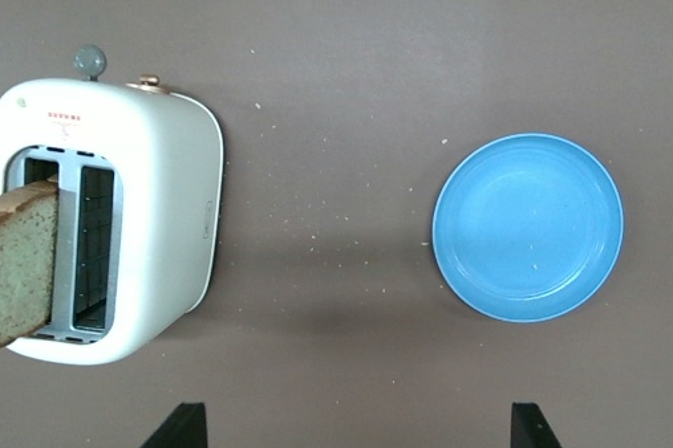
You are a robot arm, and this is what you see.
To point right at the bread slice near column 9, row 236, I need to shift 246 mm to the left and 35 mm up.
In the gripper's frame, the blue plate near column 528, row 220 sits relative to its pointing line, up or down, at 27 mm up.
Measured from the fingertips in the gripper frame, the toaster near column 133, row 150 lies 182 mm to the left, 94 mm up and 223 mm forward.
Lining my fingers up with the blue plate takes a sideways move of 153 mm to the right.
